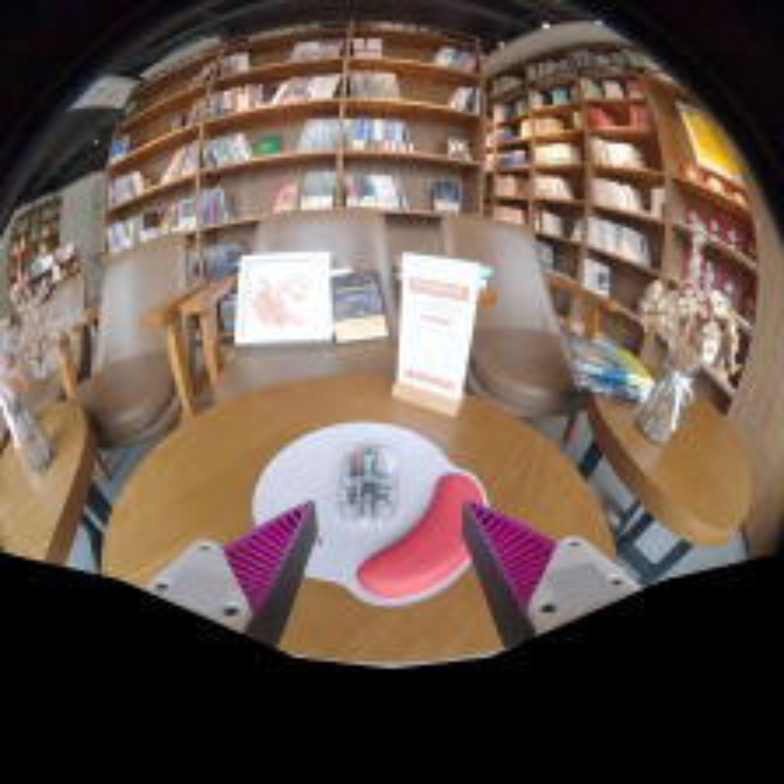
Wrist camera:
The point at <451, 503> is 0.8 inches above the table.
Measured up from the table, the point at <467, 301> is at 6.6 inches.
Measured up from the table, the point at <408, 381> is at 0.9 inches.
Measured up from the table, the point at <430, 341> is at 3.9 inches.
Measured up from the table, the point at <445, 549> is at 0.7 inches.
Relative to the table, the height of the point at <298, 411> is 0.0 inches.
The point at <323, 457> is 0.0 inches above the table.
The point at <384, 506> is 0.7 inches above the table.
